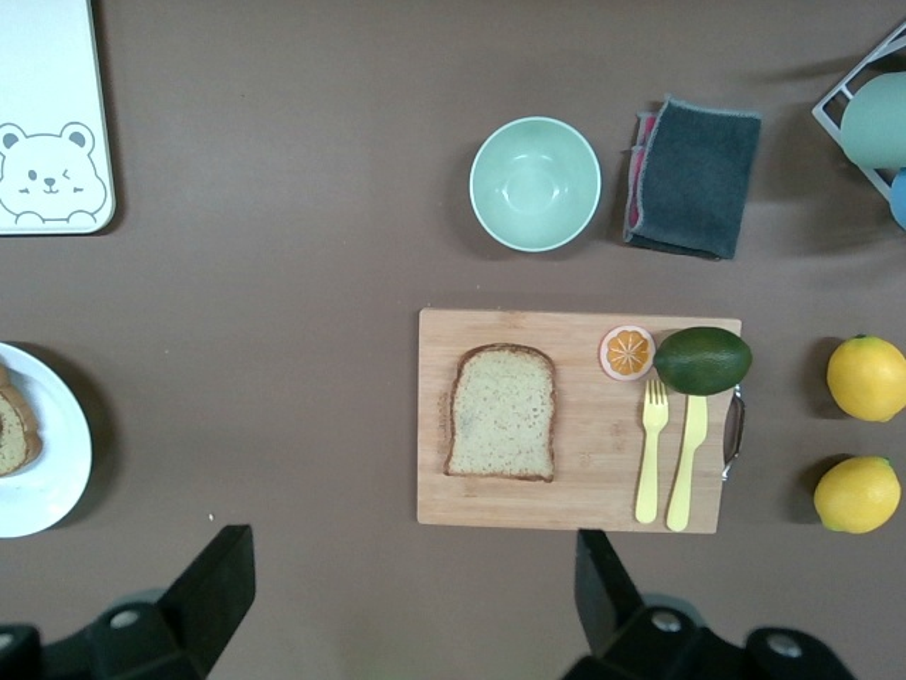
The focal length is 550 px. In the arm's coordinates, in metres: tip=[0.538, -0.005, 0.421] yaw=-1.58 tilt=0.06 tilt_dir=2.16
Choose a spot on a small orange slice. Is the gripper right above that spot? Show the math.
Small orange slice: pixel (627, 347)
Going straight down, the gripper lands at: (460, 341)
Gap right in the picture ≈ 0.172 m
Gap up in the picture ≈ -0.006 m
Picture right, in the arm's axes = (cos(yaw), sin(yaw)) = (cos(-1.58), sin(-1.58)) = (-0.009, -1.000)
Picture up, in the arm's axes = (-sin(yaw), cos(yaw)) = (1.000, -0.009)
Move = gap right × picture right + gap up × picture up = 0.172 × (-0.009, -1.000) + (-0.006) × (1.000, -0.009) = (-0.008, -0.172) m
Target = tip + move = (0.538, -0.005) + (-0.008, -0.172) = (0.530, -0.177) m
Distance to move = √((-0.008)² + (-0.172)²) = 0.172 m
Lined up (within 0.02 m)? 0.172 ≥ 0.02, so no
